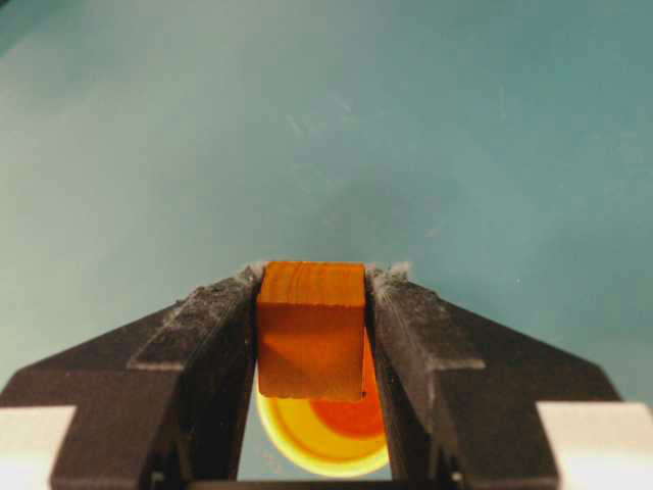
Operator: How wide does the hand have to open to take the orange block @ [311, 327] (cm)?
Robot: 2.2 cm
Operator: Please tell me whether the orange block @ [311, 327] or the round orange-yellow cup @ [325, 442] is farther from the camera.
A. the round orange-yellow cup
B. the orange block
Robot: A
